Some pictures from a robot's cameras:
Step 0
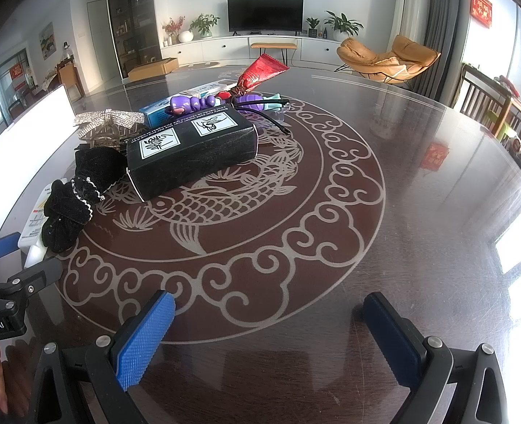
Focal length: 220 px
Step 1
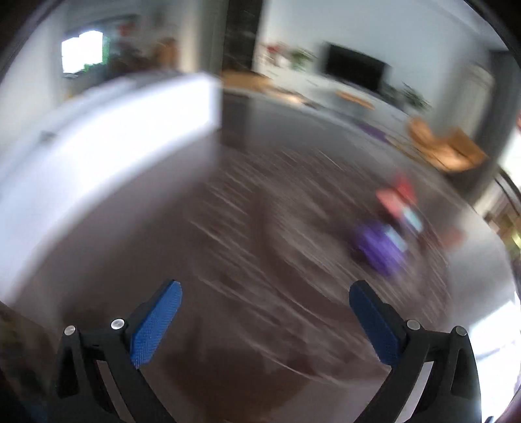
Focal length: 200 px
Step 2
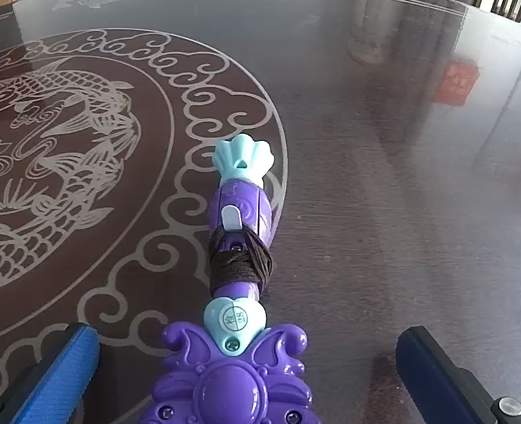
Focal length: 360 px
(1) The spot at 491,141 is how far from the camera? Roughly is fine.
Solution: 21 cm
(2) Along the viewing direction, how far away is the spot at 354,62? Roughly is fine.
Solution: 25 cm
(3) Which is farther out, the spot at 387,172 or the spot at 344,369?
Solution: The spot at 387,172
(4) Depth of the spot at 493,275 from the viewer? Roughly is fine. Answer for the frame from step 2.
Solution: 14 cm
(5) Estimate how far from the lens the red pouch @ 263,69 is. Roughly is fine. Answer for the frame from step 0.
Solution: 26 cm
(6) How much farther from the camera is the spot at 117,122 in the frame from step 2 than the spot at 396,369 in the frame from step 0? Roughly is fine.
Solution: 13 cm
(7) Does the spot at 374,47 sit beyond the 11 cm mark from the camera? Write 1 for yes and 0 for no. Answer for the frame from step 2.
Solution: 1
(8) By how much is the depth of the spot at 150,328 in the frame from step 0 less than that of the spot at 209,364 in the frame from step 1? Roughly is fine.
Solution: 6 cm
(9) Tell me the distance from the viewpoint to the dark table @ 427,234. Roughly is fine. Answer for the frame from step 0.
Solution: 14 cm
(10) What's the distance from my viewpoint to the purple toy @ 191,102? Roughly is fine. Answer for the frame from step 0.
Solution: 21 cm
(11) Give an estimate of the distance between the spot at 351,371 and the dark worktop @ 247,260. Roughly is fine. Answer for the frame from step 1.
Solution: 17 cm
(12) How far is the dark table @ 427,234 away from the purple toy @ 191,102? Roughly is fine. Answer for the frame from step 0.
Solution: 25 cm
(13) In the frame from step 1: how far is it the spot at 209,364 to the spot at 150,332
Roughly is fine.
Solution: 10 cm
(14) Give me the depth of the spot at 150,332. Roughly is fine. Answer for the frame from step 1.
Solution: 7 cm
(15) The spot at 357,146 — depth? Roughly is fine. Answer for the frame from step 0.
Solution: 21 cm
